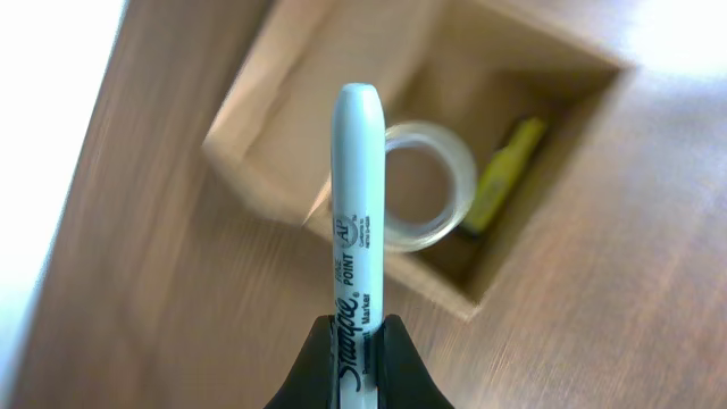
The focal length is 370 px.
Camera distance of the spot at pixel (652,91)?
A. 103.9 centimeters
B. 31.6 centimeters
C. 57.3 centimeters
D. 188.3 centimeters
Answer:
B
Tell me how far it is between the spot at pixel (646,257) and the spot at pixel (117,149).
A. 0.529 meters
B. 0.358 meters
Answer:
A
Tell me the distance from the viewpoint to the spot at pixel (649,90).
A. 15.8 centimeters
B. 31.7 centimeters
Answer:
B
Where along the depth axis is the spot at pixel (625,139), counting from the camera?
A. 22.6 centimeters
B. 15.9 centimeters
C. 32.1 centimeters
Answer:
C
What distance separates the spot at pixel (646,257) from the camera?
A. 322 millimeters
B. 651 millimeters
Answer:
A
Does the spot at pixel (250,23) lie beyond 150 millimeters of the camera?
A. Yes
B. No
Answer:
A
